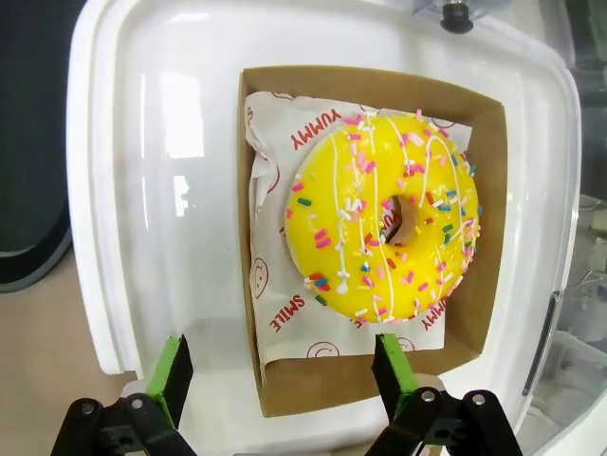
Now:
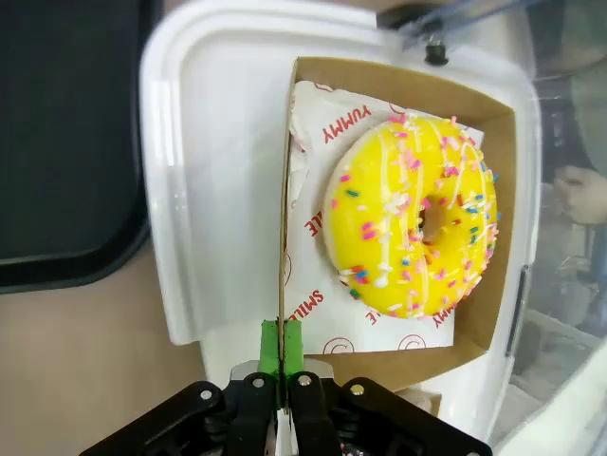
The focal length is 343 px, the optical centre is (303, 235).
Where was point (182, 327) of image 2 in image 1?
[111, 357]
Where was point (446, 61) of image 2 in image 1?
[469, 25]
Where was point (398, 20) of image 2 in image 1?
out of view
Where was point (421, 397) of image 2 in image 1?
hidden
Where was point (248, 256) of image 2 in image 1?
[200, 271]
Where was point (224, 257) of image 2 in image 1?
[169, 272]
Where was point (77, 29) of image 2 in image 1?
[20, 1]
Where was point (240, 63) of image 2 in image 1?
[195, 24]
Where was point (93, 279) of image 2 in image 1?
[19, 289]
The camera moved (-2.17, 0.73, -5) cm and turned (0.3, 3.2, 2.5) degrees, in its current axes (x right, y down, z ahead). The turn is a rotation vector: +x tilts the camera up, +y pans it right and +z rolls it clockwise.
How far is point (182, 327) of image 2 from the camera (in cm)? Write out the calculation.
Match in image 1: (111, 357)
Lens distortion: too large to triangulate
Estimated depth ≈ 16.7 cm
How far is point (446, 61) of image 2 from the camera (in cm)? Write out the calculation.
Match in image 1: (469, 25)
Lens distortion: too large to triangulate
Estimated depth ≈ 16.8 cm
